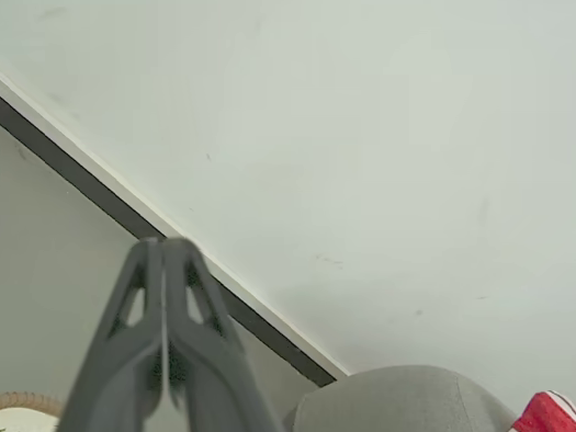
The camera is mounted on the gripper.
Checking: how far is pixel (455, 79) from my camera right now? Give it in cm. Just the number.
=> 75.3
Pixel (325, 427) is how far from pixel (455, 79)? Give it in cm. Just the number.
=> 48.2
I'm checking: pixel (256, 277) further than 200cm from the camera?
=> No.
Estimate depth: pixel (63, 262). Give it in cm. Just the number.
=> 70.6
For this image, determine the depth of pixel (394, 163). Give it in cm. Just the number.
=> 82.3
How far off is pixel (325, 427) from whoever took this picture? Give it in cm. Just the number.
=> 73.7
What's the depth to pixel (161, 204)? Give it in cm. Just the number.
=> 84.5
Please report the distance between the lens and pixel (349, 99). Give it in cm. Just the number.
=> 75.9
